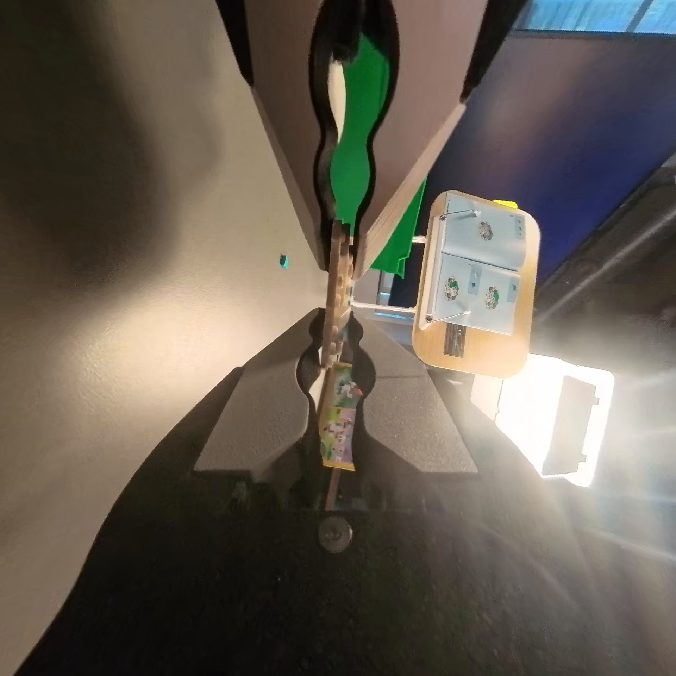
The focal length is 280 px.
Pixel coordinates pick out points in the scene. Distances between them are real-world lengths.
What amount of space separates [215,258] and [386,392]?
3.98 inches

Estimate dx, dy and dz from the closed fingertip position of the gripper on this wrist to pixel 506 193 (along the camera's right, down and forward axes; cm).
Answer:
(82.6, -69.4, 123.5)

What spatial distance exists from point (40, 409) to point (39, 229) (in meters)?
0.043

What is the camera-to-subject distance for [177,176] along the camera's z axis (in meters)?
0.102

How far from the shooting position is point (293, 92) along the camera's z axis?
8.5 cm

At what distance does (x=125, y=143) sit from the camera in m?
0.082

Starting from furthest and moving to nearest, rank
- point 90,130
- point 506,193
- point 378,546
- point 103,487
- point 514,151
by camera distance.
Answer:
point 506,193 → point 514,151 → point 103,487 → point 90,130 → point 378,546

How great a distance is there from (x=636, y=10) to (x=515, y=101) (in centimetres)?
175.6

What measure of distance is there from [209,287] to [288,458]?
9.4cm

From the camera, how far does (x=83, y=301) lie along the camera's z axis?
0.252 ft

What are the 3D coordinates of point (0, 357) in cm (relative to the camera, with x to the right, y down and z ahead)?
(-7.3, 0.4, 6.1)

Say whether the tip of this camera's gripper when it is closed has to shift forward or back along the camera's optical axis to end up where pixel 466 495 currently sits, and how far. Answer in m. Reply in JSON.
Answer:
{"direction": "back", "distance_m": 0.094}

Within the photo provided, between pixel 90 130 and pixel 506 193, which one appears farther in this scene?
pixel 506 193

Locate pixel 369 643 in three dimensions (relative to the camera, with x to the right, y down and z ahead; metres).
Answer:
(0.004, 0.042, 0.039)

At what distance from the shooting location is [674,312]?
235.5 centimetres

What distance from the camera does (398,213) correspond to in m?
0.102

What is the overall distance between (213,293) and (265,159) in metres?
0.091

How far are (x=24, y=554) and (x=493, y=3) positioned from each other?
176 mm

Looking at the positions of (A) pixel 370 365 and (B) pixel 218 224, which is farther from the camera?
(B) pixel 218 224

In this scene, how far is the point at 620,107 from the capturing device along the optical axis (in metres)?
1.026

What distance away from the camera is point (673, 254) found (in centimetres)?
234.7

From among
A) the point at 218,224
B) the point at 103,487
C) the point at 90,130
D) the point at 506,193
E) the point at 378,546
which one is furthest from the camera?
the point at 506,193

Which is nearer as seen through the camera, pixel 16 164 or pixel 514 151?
pixel 16 164

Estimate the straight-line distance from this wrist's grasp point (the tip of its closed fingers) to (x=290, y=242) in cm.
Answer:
10.8

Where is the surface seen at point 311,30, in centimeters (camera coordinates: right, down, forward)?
(-0.7, -8.2, 7.6)

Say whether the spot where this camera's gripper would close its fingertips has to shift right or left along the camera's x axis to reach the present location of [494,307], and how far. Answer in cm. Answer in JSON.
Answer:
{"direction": "right", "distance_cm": 29.8}

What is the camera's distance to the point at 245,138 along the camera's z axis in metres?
0.141
